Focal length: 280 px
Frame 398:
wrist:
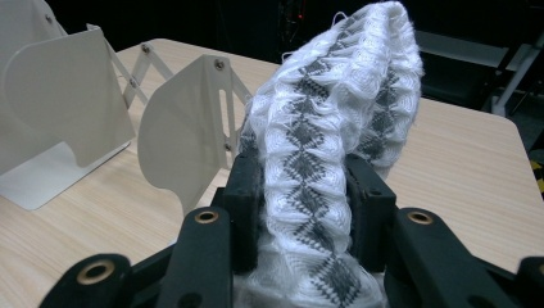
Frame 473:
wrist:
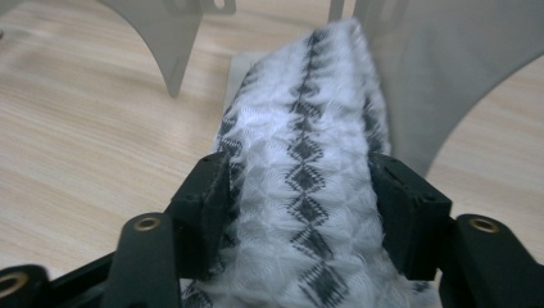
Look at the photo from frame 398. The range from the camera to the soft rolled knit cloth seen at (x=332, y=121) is 3.5in.
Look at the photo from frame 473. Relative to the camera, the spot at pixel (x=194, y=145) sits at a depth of 5.9in.
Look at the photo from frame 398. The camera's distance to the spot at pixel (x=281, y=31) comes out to 73.7in.
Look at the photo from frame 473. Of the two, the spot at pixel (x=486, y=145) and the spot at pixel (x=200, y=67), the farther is the spot at pixel (x=200, y=67).
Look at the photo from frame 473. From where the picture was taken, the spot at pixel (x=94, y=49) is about 7.8in away.
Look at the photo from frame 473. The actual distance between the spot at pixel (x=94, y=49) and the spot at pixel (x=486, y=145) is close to 10.0in.
